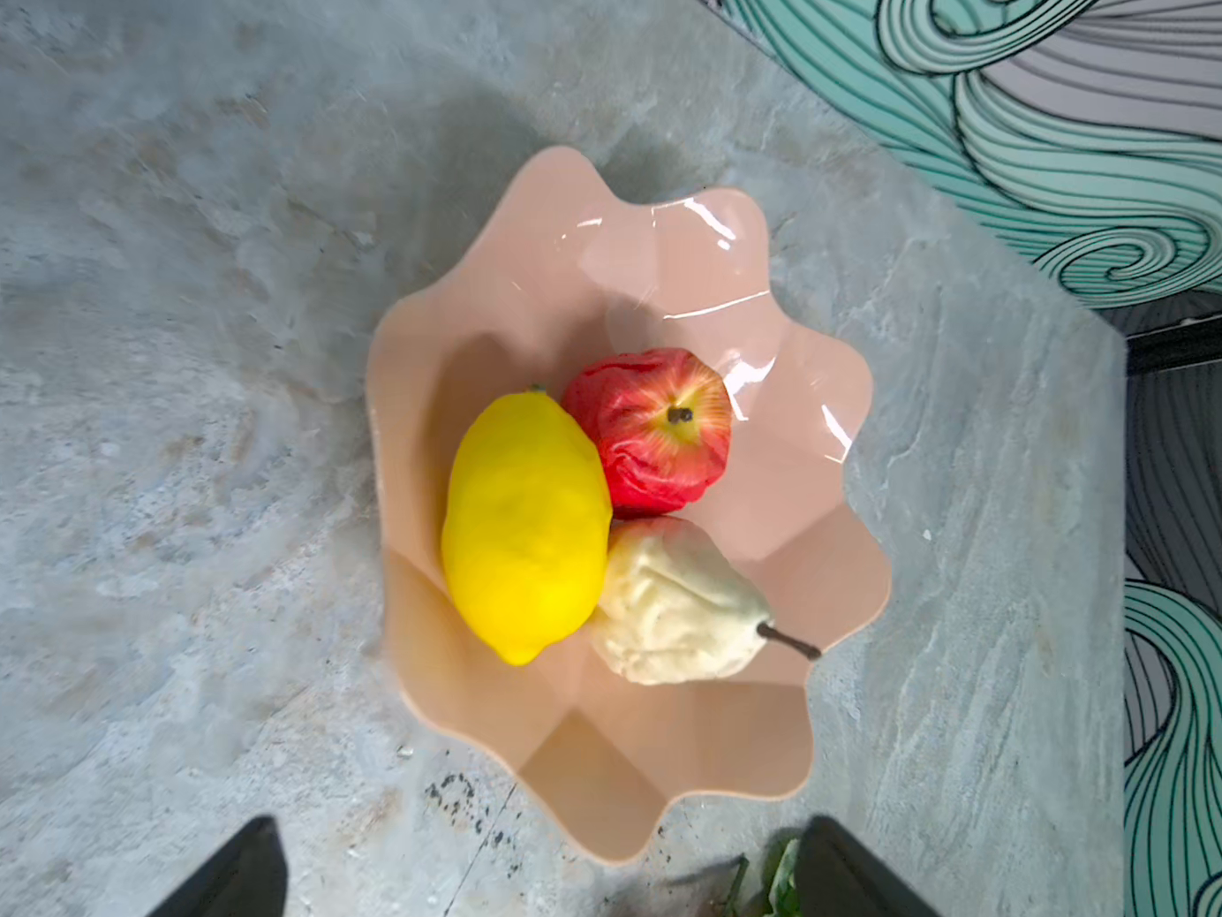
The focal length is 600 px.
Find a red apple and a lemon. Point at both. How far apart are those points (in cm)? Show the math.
Red apple: at (650, 404), depth ≈ 22.7 cm
Lemon: at (526, 528), depth ≈ 18.9 cm
Offset in the image plane ≈ 6.3 cm
Depth offset = 22.7 - 18.9 = 3.8 cm
Distance = sqrt(offset in the image plane^2 + depth offset^2) = sqrt(6.3^2 + 3.8^2) = 7.4 cm
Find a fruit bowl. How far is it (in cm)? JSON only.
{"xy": [584, 275], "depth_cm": 25.8}
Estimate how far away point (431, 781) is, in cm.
24.7
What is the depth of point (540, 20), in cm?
29.8
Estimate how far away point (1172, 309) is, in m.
0.581
